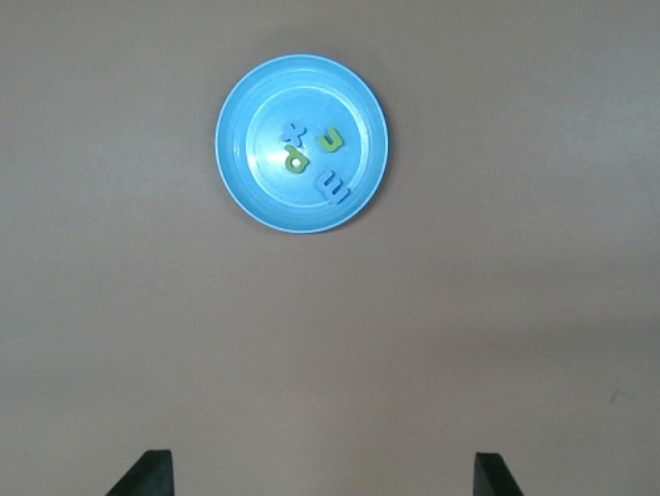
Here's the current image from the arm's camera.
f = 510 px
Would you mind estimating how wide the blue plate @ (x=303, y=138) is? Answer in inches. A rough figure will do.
approximately 8 in
